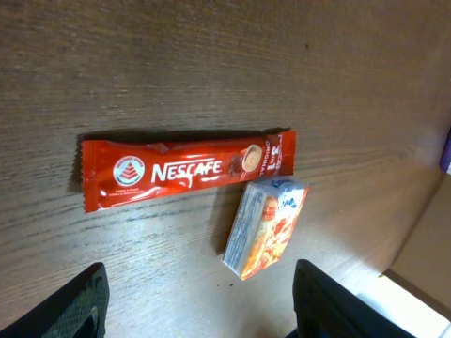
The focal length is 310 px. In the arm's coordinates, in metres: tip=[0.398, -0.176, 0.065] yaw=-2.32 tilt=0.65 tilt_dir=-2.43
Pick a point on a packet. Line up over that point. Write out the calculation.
Packet: at (133, 172)
Spot straight below the gripper: (113, 183)
Gap right in the picture ≈ 0.010 m
Gap up in the picture ≈ 0.002 m
Picture right, in the arm's axes = (cos(yaw), sin(yaw)) = (cos(-2.32), sin(-2.32)) = (-0.681, -0.732)
Picture up, in the arm's axes = (-sin(yaw), cos(yaw)) = (0.732, -0.681)
Move = gap right × picture right + gap up × picture up = 0.010 × (-0.681, -0.732) + 0.002 × (0.732, -0.681) = (-0.005, -0.009) m
Target = tip + move = (0.398, -0.176) + (-0.005, -0.009) = (0.393, -0.185) m
Length of the move = √((-0.005)² + (-0.009)²) = 0.010 m
Lined up to begin with (within 0.02 m)? 0.010 < 0.02, so yes
